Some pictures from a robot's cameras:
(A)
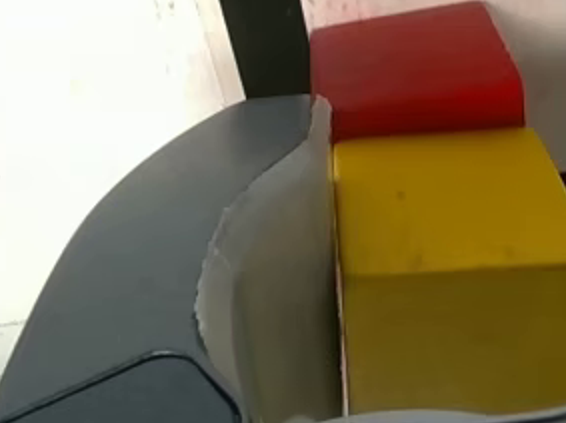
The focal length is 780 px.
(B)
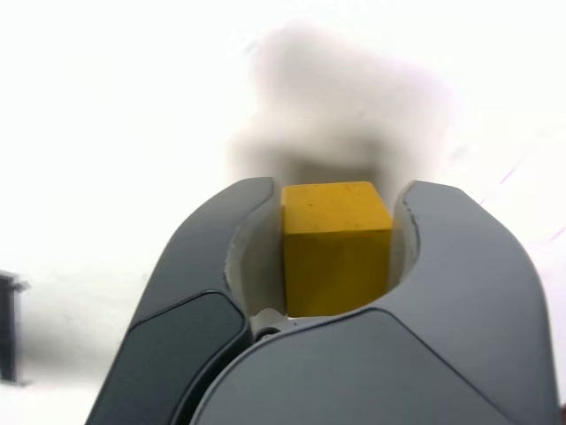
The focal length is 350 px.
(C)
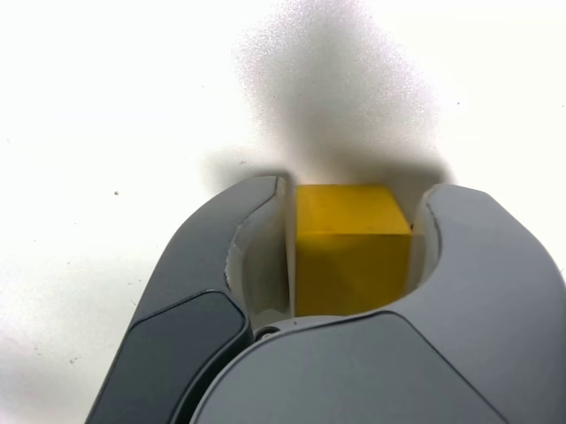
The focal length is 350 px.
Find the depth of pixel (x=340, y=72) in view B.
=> 183 mm
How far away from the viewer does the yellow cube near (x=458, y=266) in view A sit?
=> 118 mm
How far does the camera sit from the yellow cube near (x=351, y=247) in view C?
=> 116 mm
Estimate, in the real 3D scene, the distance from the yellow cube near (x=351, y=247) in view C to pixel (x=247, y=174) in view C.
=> 60 mm
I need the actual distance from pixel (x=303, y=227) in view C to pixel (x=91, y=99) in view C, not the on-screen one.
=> 101 mm
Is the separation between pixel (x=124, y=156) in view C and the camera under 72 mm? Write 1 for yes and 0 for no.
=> 0
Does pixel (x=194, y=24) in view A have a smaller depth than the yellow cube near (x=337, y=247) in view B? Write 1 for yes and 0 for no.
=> 0
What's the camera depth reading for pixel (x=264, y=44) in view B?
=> 177 mm
